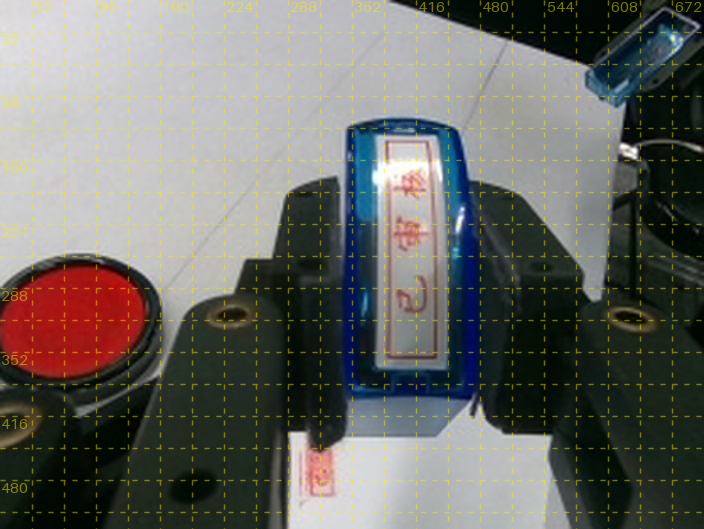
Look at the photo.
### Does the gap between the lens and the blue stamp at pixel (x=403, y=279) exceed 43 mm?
yes

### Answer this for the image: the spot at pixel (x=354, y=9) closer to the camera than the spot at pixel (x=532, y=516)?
no

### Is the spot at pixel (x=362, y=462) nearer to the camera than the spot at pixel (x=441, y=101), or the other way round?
the spot at pixel (x=362, y=462)

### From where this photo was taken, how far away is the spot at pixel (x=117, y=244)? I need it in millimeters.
285 mm

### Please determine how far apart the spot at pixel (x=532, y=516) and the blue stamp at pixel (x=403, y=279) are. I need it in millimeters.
181 mm

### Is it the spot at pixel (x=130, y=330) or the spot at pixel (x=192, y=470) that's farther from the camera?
the spot at pixel (x=130, y=330)

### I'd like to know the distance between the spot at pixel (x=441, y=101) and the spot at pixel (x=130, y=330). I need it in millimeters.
276 mm

